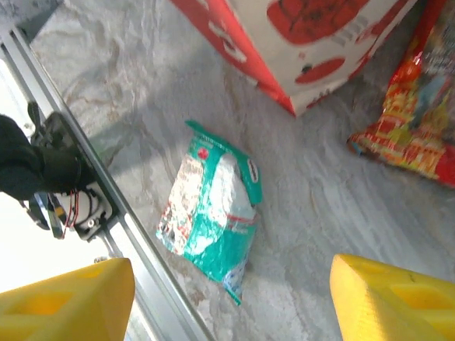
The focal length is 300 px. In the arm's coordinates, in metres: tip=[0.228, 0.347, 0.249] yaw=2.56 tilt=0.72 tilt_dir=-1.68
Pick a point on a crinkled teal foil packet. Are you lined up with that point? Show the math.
Crinkled teal foil packet: pixel (212, 210)
Spot straight below the gripper: (317, 229)
Gap right in the picture ≈ -0.094 m
Gap up in the picture ≈ 0.022 m
Picture right, in the arm's axes = (cos(yaw), sin(yaw)) = (cos(2.56), sin(2.56)) = (-0.836, 0.549)
Picture up, in the arm's axes = (-sin(yaw), cos(yaw)) = (-0.549, -0.836)
Move = gap right · picture right + gap up · picture up = -0.094 · (-0.836, 0.549) + 0.022 · (-0.549, -0.836) = (0.067, -0.070) m
Goal = tip + move = (0.228, 0.347) + (0.067, -0.070) = (0.295, 0.277) m
Distance to move = √(0.067² + (-0.070)²) = 0.097 m
Lined up (within 0.02 m)? 0.097 ≥ 0.02, so no
